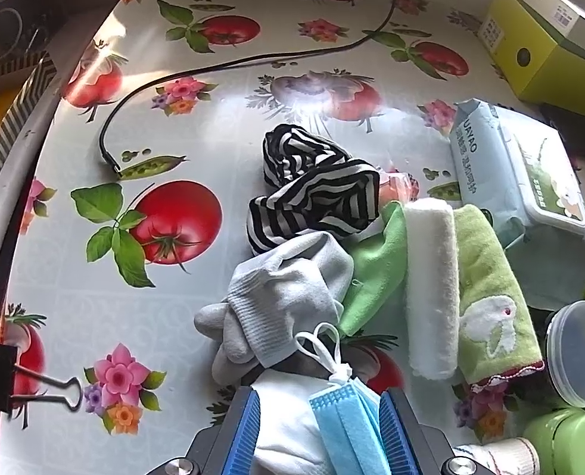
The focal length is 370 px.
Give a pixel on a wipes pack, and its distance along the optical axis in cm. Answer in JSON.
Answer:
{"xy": [516, 173], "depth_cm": 21.9}

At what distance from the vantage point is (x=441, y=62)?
0.376m

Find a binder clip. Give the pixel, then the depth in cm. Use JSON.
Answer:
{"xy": [39, 381], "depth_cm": 19.7}

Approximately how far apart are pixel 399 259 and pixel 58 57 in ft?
1.471

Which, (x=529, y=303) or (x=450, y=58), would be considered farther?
(x=450, y=58)

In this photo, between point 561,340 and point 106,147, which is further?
point 106,147

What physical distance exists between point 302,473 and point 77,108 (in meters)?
0.337

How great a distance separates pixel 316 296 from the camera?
0.192 m

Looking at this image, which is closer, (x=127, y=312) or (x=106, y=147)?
(x=127, y=312)

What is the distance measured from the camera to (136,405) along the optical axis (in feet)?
0.648

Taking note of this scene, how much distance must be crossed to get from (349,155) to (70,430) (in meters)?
0.286

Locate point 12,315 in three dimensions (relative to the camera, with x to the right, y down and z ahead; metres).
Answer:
(-0.215, 0.047, 0.215)

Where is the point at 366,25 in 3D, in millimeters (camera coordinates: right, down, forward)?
(85, -268, 396)

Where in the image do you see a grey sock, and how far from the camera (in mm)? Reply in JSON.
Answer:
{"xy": [283, 298], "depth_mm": 187}

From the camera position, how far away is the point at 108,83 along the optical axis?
0.302 meters

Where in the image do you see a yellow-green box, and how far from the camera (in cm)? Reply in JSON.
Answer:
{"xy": [563, 52], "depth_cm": 28.6}

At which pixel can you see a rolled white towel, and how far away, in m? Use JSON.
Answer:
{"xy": [429, 286], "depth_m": 0.186}

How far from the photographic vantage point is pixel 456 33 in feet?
1.386

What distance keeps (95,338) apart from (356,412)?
0.176 m

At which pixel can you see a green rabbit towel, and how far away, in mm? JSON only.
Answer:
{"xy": [492, 292], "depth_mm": 191}

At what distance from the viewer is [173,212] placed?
258mm

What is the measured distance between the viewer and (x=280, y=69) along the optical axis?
33.7 centimetres

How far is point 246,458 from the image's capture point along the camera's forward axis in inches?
3.52
